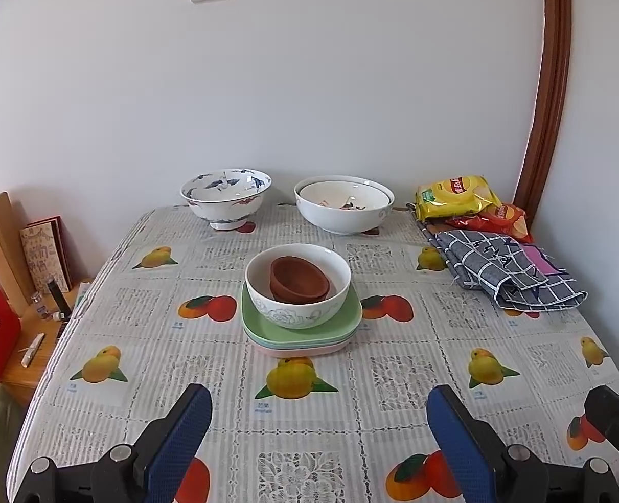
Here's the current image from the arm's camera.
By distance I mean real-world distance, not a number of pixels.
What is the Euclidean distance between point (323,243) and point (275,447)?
Close to 373mm.
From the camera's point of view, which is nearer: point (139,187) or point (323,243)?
It looks like point (323,243) is nearer.
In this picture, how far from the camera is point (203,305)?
Somewhere near 419mm.
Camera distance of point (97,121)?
That's 580mm.
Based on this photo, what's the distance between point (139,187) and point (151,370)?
Approximately 520mm.
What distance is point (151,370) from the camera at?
319mm or so.
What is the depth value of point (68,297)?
I'd say 679mm.
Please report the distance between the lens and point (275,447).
About 252mm from the camera.
